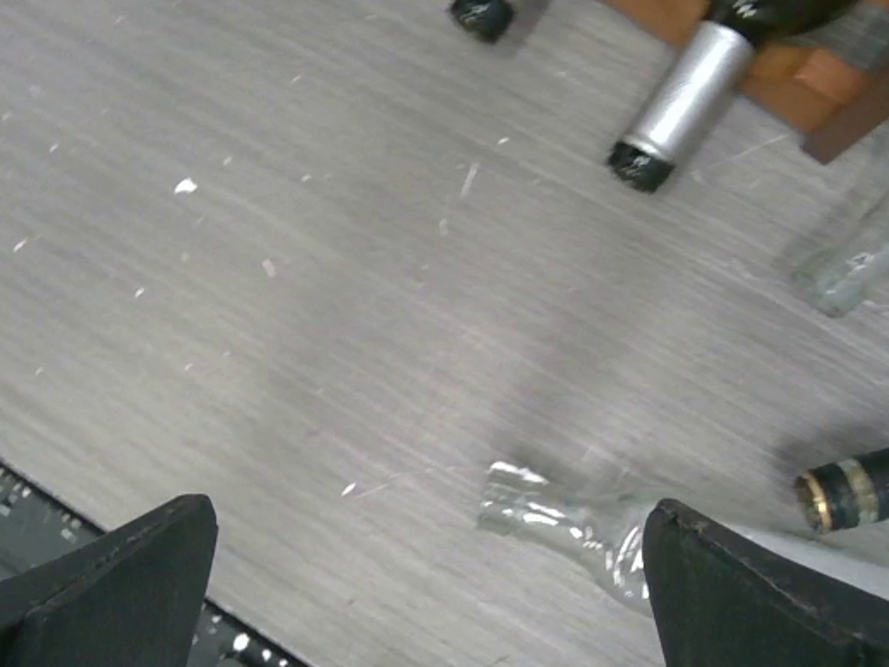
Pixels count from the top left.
<question>How far to the left or right of where the gripper is pointing is the wine bottle @ 690,112 (inches)? Answer in a sentence.</question>
<answer>The side offset from the fingertips to the wine bottle @ 690,112 works out to 4.3 in to the right.</answer>
<question>What's the forward offset of the wine bottle @ 690,112 from the fingertips along the tool axis (inches)? Answer in a sentence.</question>
<answer>Along the gripper's pointing direction, the wine bottle @ 690,112 lies ahead of the fingertips by 8.5 in.</answer>
